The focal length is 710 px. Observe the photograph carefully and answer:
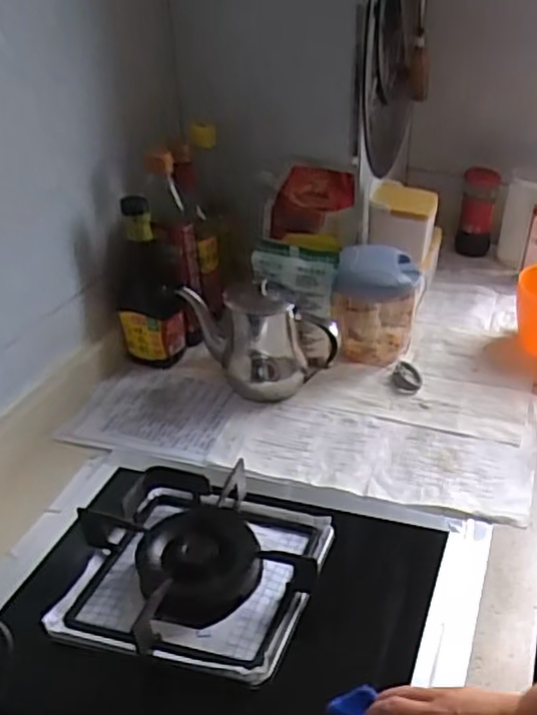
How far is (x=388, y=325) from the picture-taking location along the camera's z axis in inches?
39.87

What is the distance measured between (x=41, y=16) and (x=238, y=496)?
1.650 ft

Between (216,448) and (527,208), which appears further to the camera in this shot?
(527,208)

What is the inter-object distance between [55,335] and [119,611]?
388mm

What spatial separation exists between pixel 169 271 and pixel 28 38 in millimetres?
266

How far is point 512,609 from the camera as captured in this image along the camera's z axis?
0.625 meters

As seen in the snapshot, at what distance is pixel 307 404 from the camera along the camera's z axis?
0.930 metres

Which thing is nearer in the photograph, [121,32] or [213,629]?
[213,629]

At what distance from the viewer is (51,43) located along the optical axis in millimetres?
854

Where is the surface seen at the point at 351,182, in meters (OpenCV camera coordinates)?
(0.118, -0.225, 1.027)

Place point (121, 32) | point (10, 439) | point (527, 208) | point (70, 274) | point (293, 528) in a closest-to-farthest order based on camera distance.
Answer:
1. point (293, 528)
2. point (10, 439)
3. point (70, 274)
4. point (121, 32)
5. point (527, 208)

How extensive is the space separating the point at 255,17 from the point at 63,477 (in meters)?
0.614

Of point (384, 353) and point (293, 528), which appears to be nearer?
point (293, 528)

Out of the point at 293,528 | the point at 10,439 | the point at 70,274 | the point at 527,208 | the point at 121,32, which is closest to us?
the point at 293,528

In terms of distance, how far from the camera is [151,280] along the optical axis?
0.983 m

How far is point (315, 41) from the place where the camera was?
105.4cm

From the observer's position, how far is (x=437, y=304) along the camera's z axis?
45.28 inches

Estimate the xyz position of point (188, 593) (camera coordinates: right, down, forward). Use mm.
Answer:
(-72, 208, 618)

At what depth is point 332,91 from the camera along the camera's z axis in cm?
113.8

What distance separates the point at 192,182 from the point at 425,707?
0.753 m

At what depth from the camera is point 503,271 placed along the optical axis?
4.182 ft

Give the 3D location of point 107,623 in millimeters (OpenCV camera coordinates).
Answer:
(-143, 236, 625)

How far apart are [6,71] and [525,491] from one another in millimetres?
665
